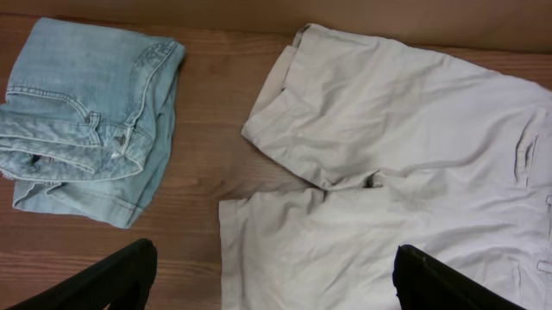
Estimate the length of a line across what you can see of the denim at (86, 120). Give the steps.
Actual size ≈ 27.8 cm
Endpoints: (70, 214), (103, 26)
Size in the image = √((103 − 70)² + (214 − 26)²) = 191 px
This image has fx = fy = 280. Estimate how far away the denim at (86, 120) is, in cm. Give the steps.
Depth = focal length × actual size ÷ size in the image = 280 × 27.8 ÷ 191 = 40.8 cm
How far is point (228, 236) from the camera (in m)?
0.420
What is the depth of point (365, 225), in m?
0.434
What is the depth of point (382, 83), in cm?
47.4
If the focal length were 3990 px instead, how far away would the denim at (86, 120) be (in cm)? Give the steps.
Depth = focal length × actual size ÷ size in the image = 3990 × 27.8 ÷ 191 = 580.7 cm
